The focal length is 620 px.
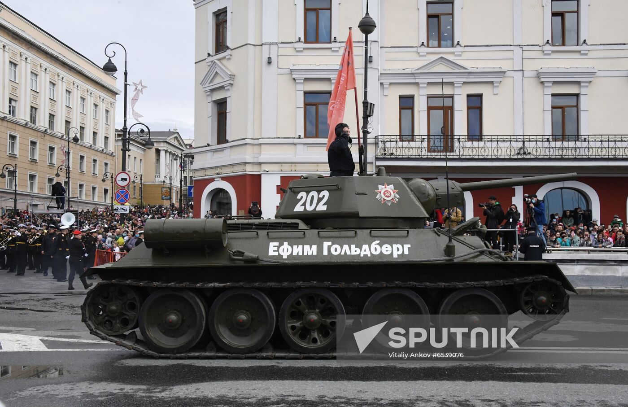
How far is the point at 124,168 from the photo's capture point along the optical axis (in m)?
23.2

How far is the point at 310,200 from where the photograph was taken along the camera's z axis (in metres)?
9.76

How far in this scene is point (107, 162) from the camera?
212 ft

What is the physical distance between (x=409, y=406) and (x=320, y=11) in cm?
2006

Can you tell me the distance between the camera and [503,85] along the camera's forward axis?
23.8m

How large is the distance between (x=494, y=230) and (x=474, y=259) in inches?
171

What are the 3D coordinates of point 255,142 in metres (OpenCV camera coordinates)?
(-2.26, -2.35, 23.83)

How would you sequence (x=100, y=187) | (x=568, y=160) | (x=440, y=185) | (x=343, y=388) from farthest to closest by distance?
(x=100, y=187) > (x=568, y=160) > (x=440, y=185) > (x=343, y=388)

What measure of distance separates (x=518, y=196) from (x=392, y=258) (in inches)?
666

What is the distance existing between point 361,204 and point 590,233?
12740 mm

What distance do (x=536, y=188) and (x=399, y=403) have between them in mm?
19376

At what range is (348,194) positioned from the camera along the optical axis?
9.54 m

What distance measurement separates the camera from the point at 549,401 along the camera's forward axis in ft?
20.8

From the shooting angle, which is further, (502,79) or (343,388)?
(502,79)

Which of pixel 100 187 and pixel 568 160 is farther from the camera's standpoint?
pixel 100 187

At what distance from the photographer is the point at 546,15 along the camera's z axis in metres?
23.9

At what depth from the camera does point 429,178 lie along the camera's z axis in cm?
2394

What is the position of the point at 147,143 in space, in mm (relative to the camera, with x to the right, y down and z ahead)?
(-7756, -2805, 28859)

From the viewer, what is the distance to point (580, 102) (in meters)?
23.8

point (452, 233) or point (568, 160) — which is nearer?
point (452, 233)

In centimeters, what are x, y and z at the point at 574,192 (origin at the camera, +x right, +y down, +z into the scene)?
(1019, -44, 2420)

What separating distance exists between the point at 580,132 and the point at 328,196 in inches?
690

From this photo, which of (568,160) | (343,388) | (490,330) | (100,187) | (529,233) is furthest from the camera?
(100,187)
